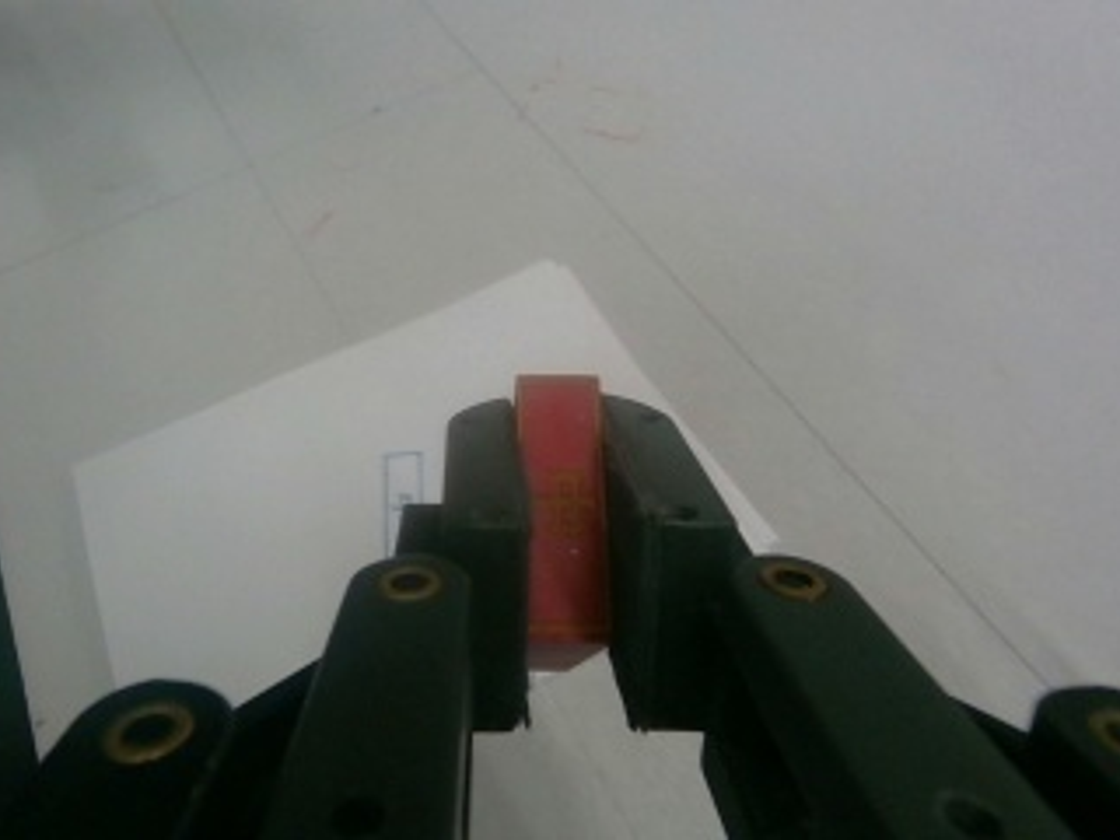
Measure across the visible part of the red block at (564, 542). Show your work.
Actual size ≈ 4.0 cm
Edge pixels: (556, 377), (571, 664)
Size in pixels = √((571 - 556)² + (664 - 377)²) = 287 px
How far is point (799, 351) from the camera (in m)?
0.207
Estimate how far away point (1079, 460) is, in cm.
18.4
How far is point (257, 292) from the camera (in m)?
0.234
